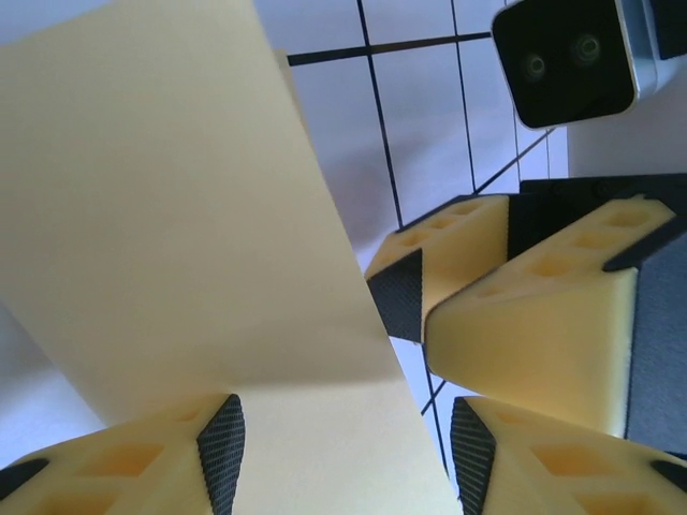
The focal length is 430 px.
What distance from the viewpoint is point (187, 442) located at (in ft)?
0.23

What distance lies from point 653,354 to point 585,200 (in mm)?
70

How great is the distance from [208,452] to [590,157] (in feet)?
2.12

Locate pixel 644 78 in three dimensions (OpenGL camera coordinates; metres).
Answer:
(0.084, 0.050, -0.117)

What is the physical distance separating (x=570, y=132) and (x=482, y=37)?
293 millimetres

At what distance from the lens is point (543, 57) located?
13.2 cm

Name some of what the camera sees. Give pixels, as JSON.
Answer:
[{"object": "sheet", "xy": [184, 215]}]

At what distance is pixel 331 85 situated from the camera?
17.4 centimetres

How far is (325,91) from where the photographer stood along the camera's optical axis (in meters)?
0.17

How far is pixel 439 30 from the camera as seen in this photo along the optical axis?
0.800 ft

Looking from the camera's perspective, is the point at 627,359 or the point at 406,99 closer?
the point at 627,359

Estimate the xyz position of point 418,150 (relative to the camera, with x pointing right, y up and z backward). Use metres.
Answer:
(0.042, 0.060, -0.232)

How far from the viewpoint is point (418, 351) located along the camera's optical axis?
244 mm

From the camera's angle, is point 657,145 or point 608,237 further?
point 657,145

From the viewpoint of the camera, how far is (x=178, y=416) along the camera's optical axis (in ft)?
0.26

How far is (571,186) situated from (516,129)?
247 mm

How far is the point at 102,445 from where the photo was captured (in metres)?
0.07

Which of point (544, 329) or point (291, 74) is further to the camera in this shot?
point (291, 74)
